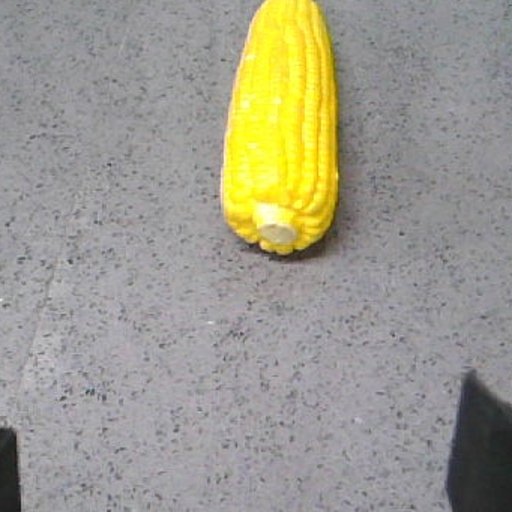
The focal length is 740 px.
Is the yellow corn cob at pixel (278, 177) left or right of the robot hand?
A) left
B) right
B
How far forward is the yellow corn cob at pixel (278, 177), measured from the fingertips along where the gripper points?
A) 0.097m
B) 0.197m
B
